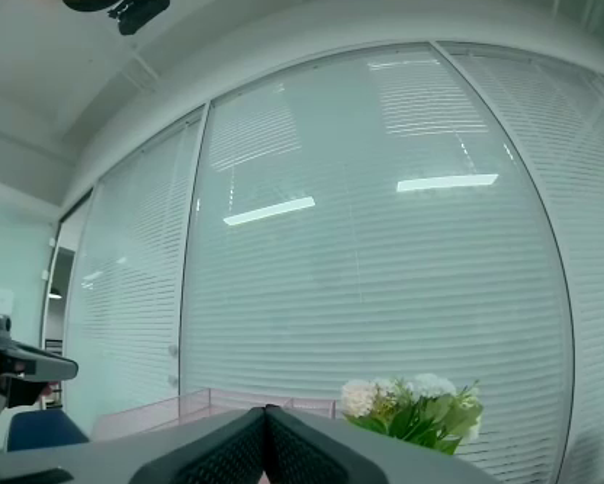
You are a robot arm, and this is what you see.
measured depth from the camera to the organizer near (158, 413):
269 mm
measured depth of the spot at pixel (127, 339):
633 mm
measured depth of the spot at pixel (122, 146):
1306 mm
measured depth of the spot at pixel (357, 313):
473 mm
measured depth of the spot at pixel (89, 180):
1359 mm
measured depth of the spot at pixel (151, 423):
242 mm
